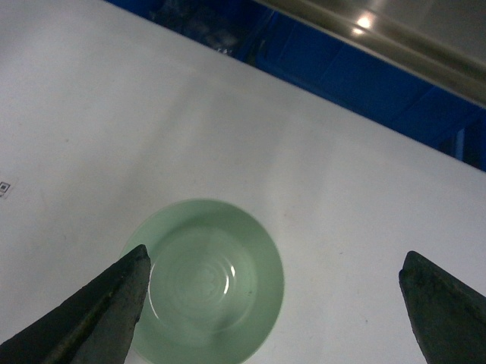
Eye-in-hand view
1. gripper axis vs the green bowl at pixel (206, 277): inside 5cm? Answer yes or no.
no
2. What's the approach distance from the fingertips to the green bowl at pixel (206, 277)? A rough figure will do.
Looking down the gripper's axis, the fingertips are behind the green bowl at pixel (206, 277) by 10cm.
